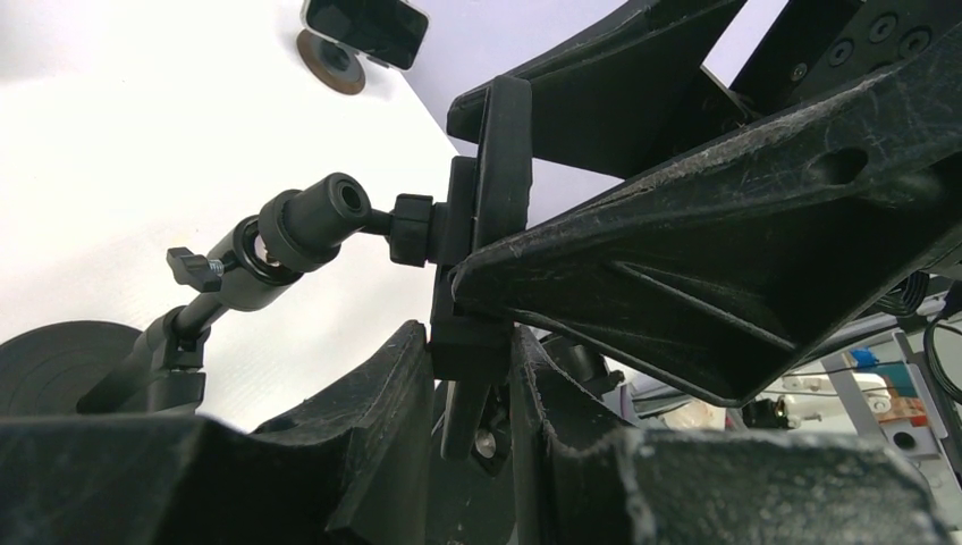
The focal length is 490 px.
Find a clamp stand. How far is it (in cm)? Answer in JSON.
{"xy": [331, 63], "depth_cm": 59.2}
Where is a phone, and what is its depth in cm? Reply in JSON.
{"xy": [379, 27], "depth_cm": 55.6}
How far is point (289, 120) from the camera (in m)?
0.515
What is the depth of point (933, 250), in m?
0.095
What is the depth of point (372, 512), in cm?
7.6
